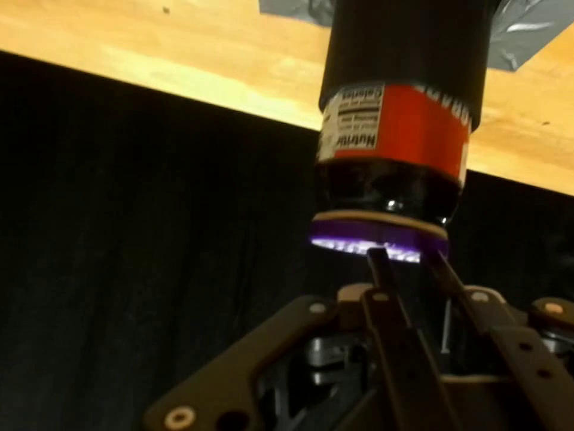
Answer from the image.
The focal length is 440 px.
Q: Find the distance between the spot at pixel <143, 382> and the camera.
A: 61.4 centimetres.
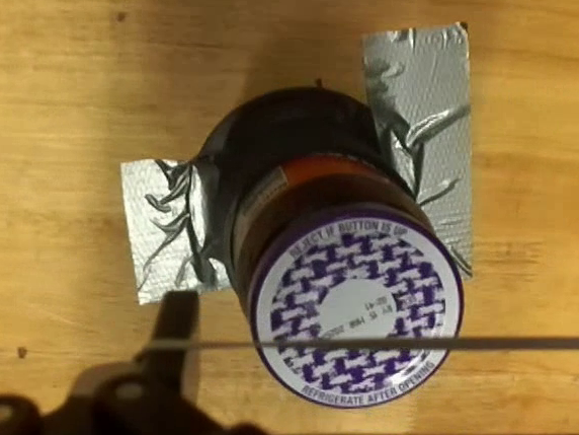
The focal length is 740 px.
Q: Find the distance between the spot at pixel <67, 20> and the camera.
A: 32.0 centimetres.
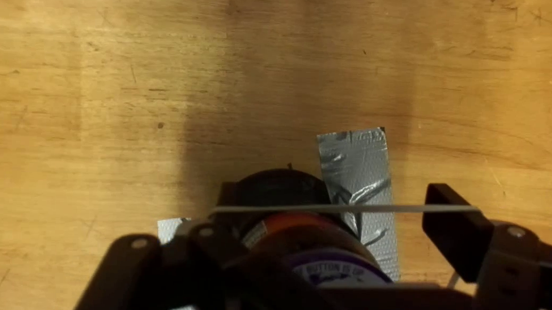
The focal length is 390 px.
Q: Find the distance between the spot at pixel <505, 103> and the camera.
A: 28.7 centimetres.
